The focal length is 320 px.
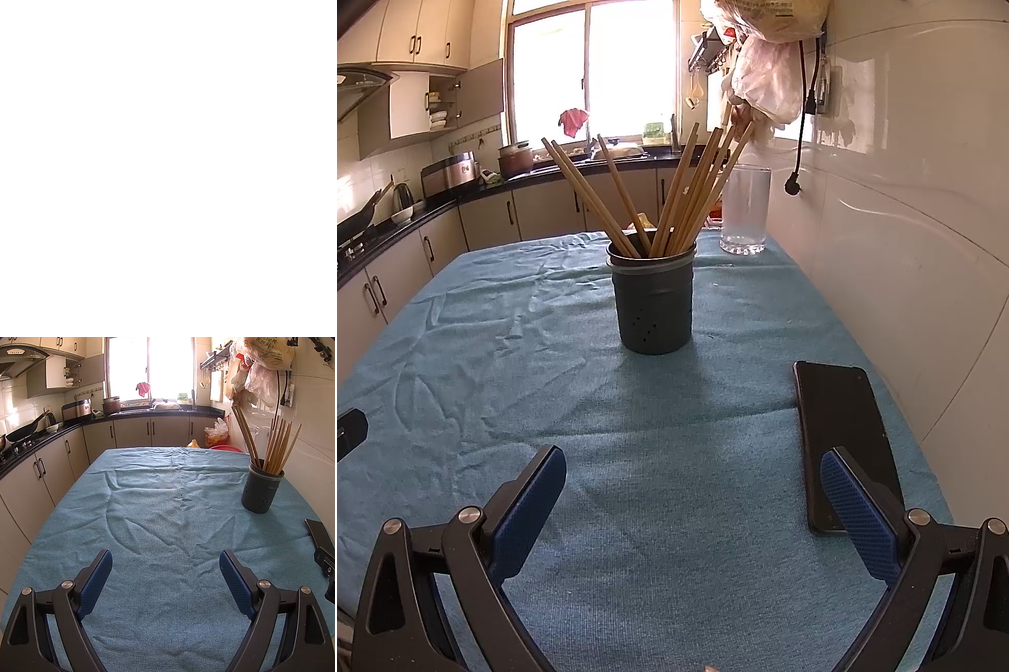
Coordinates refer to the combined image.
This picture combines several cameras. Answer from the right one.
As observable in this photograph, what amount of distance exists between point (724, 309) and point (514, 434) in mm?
267

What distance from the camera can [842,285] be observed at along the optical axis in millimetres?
541

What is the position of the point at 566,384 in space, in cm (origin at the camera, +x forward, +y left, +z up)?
(28.0, 10.0, -4.3)

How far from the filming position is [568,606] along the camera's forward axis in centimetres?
12.6

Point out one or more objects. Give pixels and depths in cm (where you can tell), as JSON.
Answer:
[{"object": "dark grey perforated utensil holder", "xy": [655, 300], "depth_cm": 27.5}, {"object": "blue tablecloth", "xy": [647, 465], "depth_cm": 21.0}, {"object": "black phone", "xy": [846, 434], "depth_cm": 21.0}, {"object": "clear glass", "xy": [745, 212]}]

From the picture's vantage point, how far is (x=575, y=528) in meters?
0.170

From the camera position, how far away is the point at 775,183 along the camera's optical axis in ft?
2.712

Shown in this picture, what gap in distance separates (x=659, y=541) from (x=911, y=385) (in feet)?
1.300

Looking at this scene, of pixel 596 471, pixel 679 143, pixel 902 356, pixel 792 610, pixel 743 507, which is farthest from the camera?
pixel 679 143

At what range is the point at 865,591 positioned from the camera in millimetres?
118

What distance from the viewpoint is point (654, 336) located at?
0.978 feet

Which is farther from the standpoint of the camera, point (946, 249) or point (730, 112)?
point (730, 112)

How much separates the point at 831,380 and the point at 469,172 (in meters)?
1.958

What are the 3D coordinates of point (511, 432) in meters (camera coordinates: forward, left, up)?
(0.233, 0.137, -0.078)

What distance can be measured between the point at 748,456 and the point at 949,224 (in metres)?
0.358

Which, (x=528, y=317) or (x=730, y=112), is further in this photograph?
(x=730, y=112)

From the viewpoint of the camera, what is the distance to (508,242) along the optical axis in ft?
4.969

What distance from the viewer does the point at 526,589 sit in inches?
5.17
